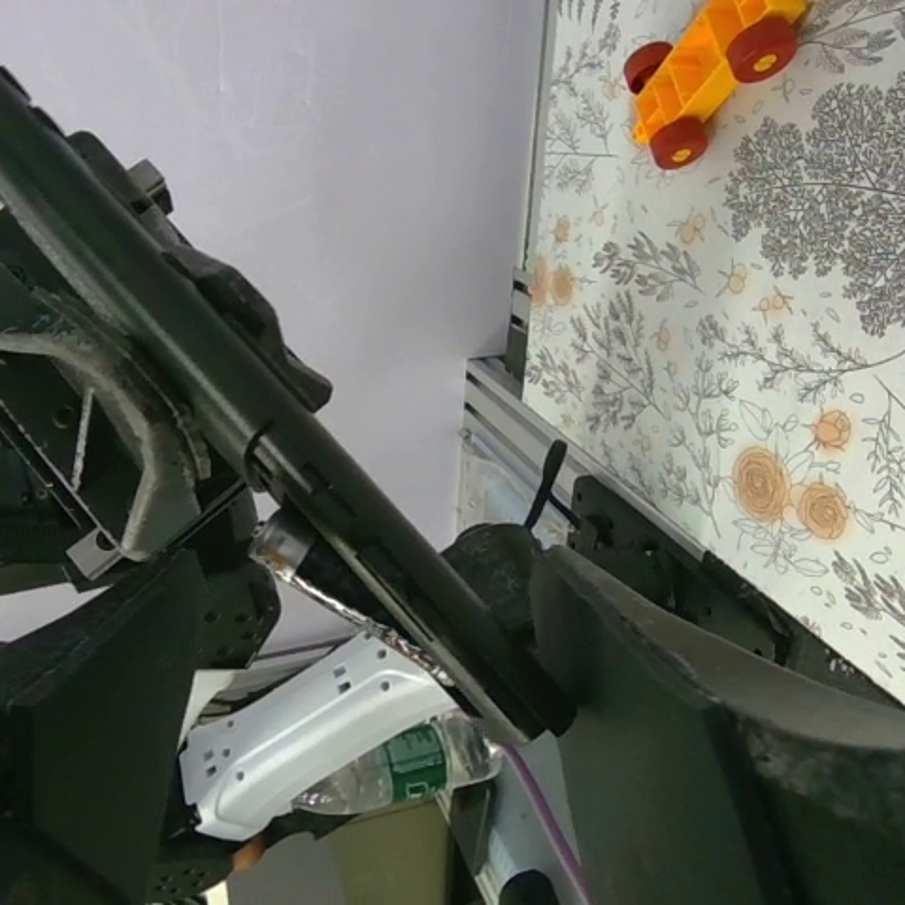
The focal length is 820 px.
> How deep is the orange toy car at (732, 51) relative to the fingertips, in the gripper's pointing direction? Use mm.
289 millimetres
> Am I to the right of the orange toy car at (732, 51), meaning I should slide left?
no
